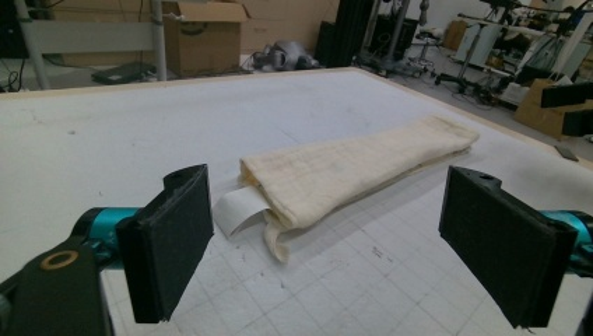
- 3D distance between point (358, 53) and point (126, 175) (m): 3.87
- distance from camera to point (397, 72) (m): 3.47
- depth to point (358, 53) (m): 3.73
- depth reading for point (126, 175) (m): 0.24
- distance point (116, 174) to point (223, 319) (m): 0.15
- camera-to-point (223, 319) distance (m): 0.16
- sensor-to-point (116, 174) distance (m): 0.24
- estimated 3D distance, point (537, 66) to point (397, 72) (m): 1.33
